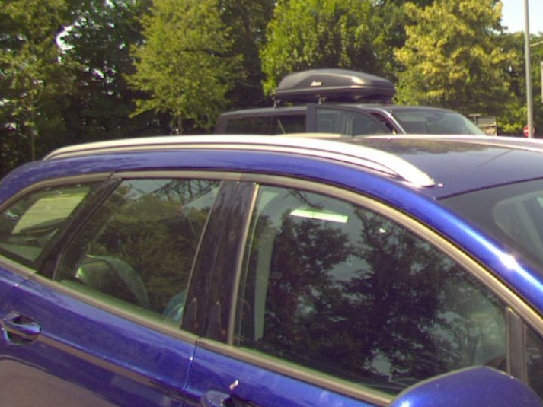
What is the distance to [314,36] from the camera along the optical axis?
34275 mm

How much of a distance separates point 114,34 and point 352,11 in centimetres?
1243

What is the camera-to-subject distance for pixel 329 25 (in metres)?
34.6

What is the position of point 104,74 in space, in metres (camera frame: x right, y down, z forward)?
(-9.01, -7.05, 44.40)

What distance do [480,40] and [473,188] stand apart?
22399mm

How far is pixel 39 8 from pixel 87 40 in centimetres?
988

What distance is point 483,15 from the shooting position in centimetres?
2381

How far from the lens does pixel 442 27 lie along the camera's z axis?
23.8 metres

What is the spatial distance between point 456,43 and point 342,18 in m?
11.9

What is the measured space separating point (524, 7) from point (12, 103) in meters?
19.4

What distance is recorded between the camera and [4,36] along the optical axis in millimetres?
29398

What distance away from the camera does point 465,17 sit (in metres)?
23.7

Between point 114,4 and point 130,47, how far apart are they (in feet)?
8.81

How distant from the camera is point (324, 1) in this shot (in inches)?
1355

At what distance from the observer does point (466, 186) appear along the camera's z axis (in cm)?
240

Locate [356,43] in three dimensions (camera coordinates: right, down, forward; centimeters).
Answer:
(397, -710, 3433)

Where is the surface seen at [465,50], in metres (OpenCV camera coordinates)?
(5.98, -4.57, 22.53)

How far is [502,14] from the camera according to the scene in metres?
22.7
